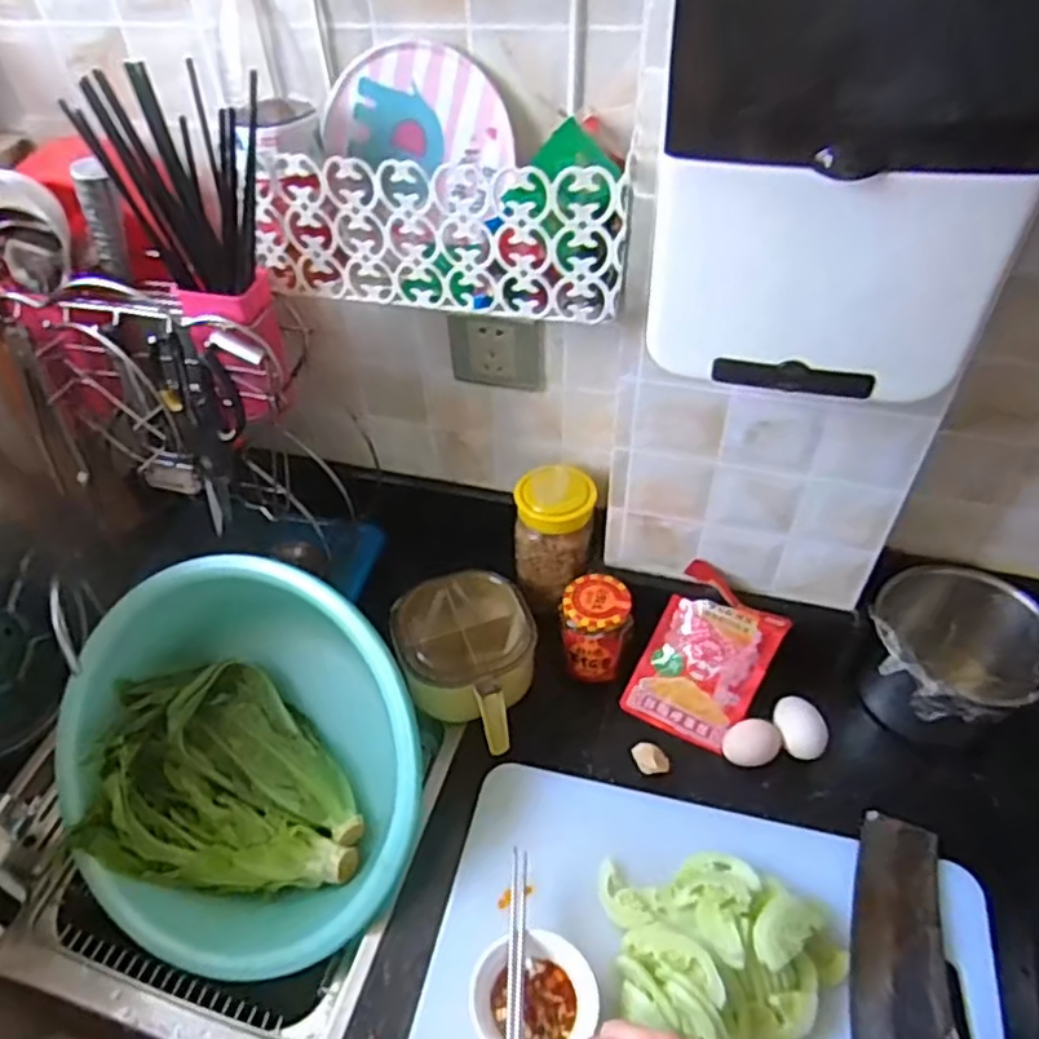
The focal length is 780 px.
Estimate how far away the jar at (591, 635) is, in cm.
80.6
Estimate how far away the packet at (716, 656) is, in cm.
78.7
